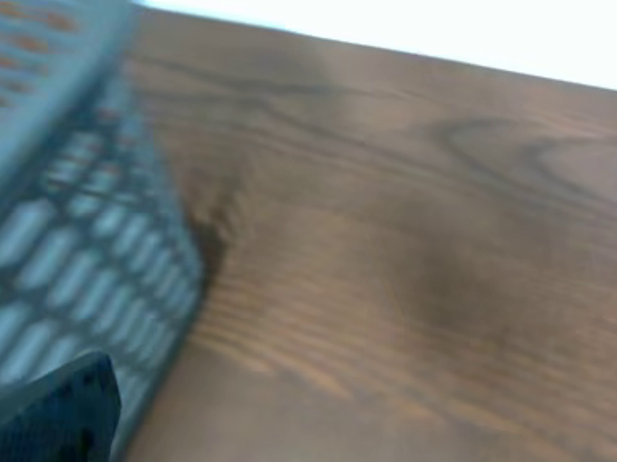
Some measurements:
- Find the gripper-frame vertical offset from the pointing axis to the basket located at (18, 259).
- Down 4.0 centimetres.
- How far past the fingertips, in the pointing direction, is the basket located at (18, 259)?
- 10.1 centimetres.
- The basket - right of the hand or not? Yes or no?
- No.
